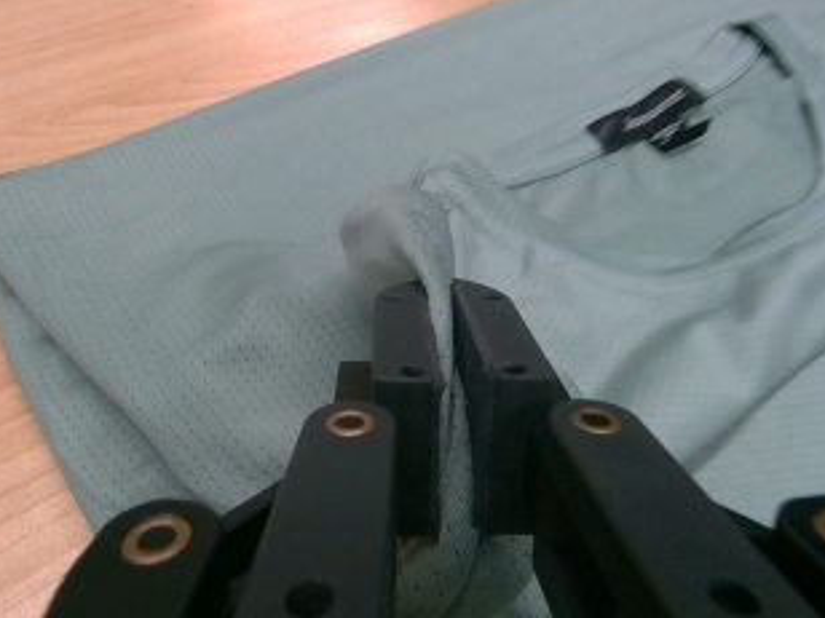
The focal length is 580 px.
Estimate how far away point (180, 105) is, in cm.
23.1
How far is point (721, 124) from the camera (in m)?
0.239
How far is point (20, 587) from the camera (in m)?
0.135
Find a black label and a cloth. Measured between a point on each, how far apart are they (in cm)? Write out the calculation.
Black label: at (652, 116), depth: about 22.7 cm
Cloth: at (716, 268), depth: about 19.5 cm
Difference in the image plane: about 6.2 cm
Depth difference = 22.7 - 19.5 = 3.2 cm
Total distance = sqrt(difference in the image plane^2 + depth difference^2) = sqrt(6.2^2 + 3.2^2) = 7.0 cm
